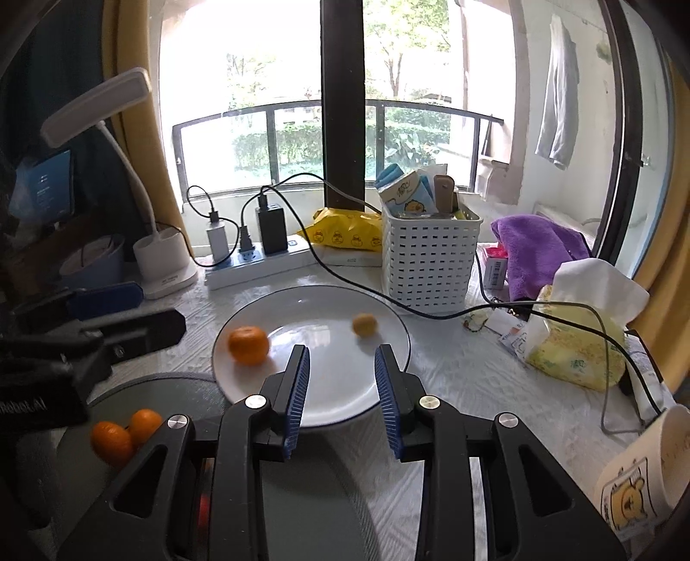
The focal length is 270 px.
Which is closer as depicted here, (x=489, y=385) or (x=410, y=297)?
(x=489, y=385)

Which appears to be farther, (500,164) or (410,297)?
(500,164)

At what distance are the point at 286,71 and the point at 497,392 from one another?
2.011 meters

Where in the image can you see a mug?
[643, 479]

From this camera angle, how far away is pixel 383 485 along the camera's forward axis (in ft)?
0.463

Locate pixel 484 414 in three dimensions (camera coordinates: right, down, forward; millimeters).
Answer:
(120, 110, 179)

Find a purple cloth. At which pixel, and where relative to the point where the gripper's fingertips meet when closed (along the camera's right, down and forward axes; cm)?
(535, 254), offset (26.1, -7.3, 15.7)

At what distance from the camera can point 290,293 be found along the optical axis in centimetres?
29.5

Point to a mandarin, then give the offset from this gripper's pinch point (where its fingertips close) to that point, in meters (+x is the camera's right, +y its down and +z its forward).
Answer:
(249, 344), offset (-0.081, 0.017, 0.087)

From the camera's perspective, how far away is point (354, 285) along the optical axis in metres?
0.350

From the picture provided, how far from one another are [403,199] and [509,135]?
6.487ft

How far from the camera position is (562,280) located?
7.61 inches

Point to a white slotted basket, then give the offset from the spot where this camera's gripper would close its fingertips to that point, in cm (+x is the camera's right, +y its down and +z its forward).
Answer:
[429,263], offset (8.9, -5.5, 13.0)

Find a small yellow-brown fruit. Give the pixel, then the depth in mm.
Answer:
(365, 323), 259 mm

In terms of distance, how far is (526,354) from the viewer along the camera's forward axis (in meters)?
0.211

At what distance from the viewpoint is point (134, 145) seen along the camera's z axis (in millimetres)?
276

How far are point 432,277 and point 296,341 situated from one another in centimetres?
15.6

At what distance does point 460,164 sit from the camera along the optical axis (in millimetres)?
1799

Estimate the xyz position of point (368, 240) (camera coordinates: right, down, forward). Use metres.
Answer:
(0.039, -0.059, 0.372)

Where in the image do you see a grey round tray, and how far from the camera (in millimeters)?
(302, 509), 126 millimeters

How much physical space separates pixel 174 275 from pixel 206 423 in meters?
0.380

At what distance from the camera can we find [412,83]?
1.517 metres

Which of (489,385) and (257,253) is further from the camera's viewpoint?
(257,253)
